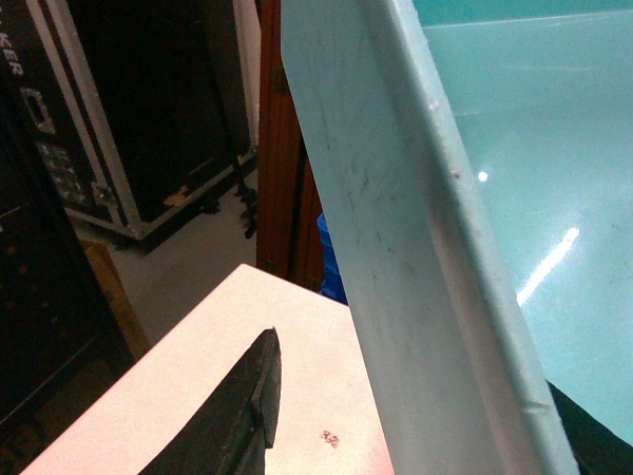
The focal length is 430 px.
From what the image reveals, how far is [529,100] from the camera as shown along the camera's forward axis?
0.571ft

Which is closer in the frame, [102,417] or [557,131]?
[557,131]

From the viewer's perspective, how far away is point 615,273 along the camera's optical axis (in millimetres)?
163

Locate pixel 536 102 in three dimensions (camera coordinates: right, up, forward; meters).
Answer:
(0.090, 0.055, 0.175)

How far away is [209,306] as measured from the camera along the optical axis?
566 mm

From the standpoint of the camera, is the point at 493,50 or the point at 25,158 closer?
the point at 493,50

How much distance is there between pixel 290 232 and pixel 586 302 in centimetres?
108.4

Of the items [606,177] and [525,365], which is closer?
[525,365]

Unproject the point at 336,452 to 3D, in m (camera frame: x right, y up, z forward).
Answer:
(0.019, -0.207, 0.404)

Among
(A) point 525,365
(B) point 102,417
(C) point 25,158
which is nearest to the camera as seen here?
(A) point 525,365

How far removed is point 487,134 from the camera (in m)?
0.168

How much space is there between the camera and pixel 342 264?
0.436 ft

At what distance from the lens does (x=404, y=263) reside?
0.074 m

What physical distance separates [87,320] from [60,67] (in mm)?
905

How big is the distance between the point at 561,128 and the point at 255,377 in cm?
16.2

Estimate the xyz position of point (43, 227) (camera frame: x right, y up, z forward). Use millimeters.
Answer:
(-419, 15, 673)

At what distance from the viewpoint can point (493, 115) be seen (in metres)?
0.170

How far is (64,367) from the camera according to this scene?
0.764m

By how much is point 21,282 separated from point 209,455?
0.740 metres

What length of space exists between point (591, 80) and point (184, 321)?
19.45 inches

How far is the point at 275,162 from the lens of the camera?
112.9cm

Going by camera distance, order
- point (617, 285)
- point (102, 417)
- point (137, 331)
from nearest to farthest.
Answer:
point (617, 285) < point (102, 417) < point (137, 331)

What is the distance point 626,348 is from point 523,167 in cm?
7.7
